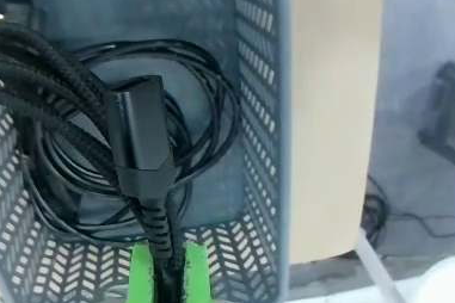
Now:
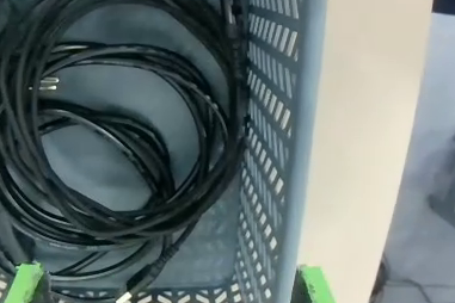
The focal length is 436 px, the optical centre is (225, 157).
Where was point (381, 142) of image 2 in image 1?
[353, 86]
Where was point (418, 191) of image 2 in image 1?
[408, 128]
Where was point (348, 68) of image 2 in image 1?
[318, 29]
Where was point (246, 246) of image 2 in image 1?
[252, 180]
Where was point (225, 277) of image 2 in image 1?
[237, 211]
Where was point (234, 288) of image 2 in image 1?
[246, 218]
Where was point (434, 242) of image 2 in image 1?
[429, 175]
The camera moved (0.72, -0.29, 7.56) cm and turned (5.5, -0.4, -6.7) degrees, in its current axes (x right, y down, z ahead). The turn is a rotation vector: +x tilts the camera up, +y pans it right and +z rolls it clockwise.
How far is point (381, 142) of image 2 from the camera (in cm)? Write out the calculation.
Same point in image 1: (353, 86)
Lens distortion: too large to triangulate
Depth by eye ≈ 32.5 cm
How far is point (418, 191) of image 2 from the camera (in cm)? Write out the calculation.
Same point in image 1: (408, 128)
Lens distortion: too large to triangulate
Depth by eye ≈ 135.3 cm
